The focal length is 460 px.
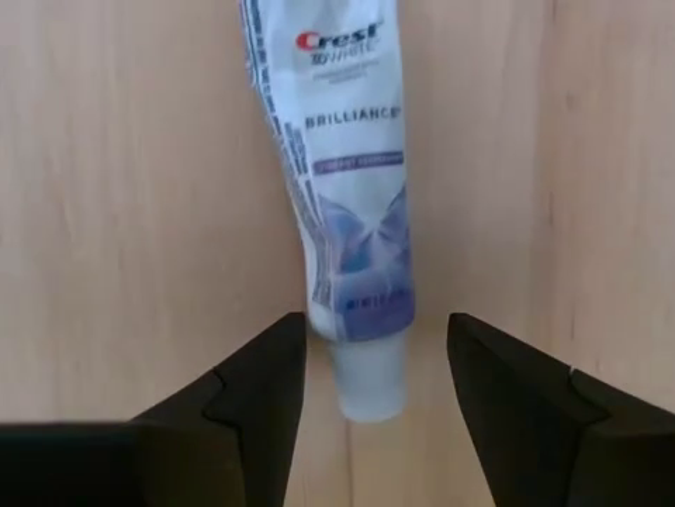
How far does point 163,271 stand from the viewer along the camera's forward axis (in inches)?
4.19

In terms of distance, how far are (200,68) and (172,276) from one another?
0.155ft

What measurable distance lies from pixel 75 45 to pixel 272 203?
5.3 centimetres

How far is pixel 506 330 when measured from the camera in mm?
117

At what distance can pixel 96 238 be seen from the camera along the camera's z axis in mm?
104

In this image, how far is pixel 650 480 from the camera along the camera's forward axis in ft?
0.150

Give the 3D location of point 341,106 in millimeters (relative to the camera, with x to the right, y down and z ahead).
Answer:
(1, -27, 85)

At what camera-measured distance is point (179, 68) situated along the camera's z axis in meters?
0.099

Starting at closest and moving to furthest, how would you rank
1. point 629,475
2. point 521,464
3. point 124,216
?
point 629,475 < point 521,464 < point 124,216

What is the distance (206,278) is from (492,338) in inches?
2.56

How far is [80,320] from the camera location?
10.6cm

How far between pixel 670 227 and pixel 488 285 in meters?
0.050

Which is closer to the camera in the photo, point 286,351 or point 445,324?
point 286,351

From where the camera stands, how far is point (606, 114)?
0.360 feet

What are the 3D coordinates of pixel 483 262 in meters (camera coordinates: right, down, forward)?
(0.036, 0.002, 0.113)

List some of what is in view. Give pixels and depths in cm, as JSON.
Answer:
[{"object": "toothpaste tube", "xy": [342, 197], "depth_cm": 8.6}]

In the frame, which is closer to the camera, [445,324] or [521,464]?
[521,464]

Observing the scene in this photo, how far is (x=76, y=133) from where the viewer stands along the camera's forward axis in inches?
3.91
